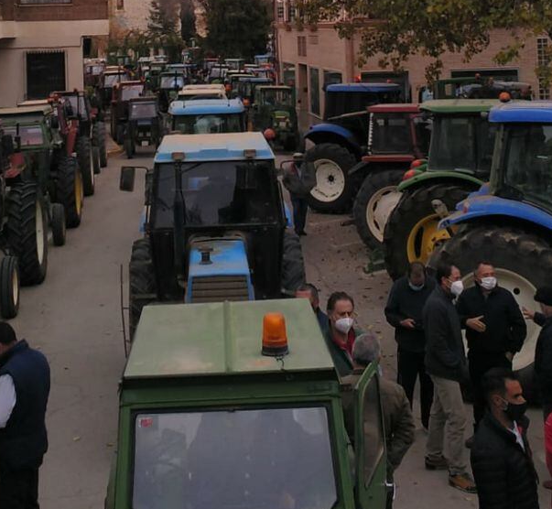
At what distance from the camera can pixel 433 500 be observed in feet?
24.5

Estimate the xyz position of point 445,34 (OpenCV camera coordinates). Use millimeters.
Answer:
(2892, -3762, 17829)

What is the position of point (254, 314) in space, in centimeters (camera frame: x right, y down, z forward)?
(-11, 32, 563)

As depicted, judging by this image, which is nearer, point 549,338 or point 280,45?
point 549,338

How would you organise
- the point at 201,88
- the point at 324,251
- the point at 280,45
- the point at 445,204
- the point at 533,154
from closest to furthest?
1. the point at 533,154
2. the point at 445,204
3. the point at 324,251
4. the point at 201,88
5. the point at 280,45

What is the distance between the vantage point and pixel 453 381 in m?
7.59

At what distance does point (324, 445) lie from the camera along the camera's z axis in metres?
4.69

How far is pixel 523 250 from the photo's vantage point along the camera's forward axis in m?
9.01

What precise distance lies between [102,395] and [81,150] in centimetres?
1241

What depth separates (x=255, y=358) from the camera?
16.1 ft

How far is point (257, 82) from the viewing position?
36.0 metres

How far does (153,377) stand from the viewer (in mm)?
4717

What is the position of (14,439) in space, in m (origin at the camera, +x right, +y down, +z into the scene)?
(-1.53, 1.09, 6.12)

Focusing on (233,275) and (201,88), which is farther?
(201,88)

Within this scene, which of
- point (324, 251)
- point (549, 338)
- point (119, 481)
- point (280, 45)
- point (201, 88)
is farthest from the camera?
point (280, 45)

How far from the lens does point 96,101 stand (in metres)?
36.8

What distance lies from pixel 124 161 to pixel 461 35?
13650 mm

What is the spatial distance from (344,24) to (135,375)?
17.4m

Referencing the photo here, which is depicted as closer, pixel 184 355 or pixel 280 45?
pixel 184 355

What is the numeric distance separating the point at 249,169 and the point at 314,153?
9577 millimetres

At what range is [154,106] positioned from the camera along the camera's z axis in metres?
29.2

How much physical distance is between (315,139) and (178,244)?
10.6 metres

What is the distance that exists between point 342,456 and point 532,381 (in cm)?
473
